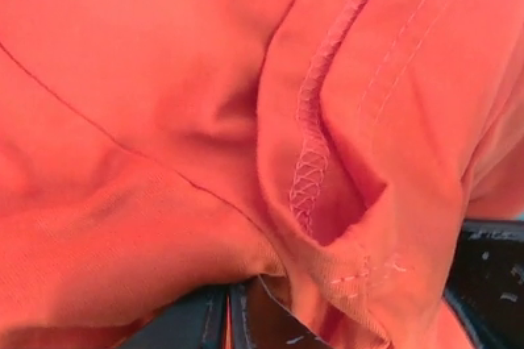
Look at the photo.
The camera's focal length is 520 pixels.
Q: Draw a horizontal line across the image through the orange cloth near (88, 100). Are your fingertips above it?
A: no
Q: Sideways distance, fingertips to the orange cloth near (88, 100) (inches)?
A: 1.2 in to the left
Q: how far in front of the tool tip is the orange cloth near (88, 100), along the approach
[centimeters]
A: 1.1 cm
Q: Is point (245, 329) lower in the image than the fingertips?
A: yes
